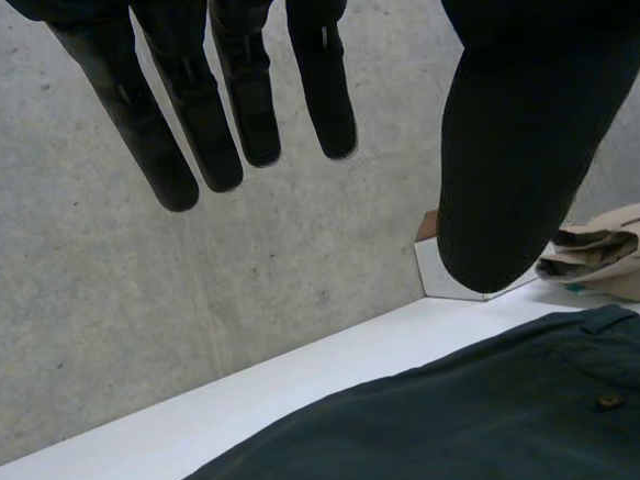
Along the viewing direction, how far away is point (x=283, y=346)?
Somewhere near 74.1 cm.
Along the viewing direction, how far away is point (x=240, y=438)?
Somewhere near 45.0 cm.
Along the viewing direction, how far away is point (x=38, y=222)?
Somewhere near 59.0 cm.
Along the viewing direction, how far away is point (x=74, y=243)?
Somewhere near 60.8 cm.
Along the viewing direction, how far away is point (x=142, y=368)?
Somewhere near 63.7 cm.
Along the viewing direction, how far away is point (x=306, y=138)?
Somewhere near 79.0 cm.
